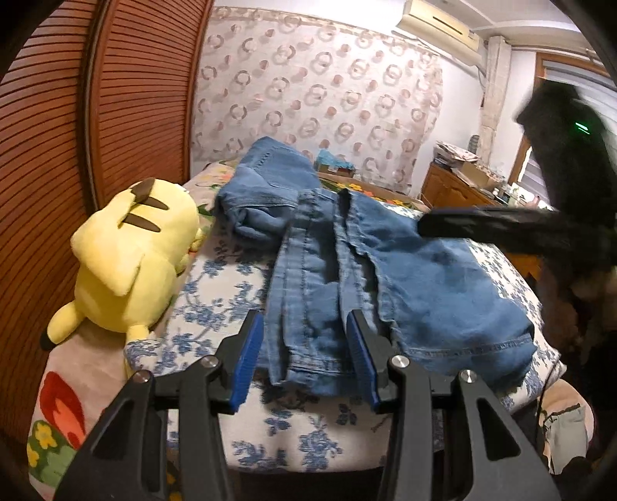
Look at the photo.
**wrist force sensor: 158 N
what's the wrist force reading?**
158 N

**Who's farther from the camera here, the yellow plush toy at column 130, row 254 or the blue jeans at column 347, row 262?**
the yellow plush toy

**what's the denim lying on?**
a bed with floral bedding

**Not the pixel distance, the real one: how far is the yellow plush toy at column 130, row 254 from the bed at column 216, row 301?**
about 26.0 centimeters

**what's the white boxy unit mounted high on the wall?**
an air conditioner

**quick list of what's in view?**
Jeans, a yellow plush toy, a bed with floral bedding, a wooden headboard or panel, a patterned curtain, a wall air conditioner, a wooden cabinet and robot grippers.

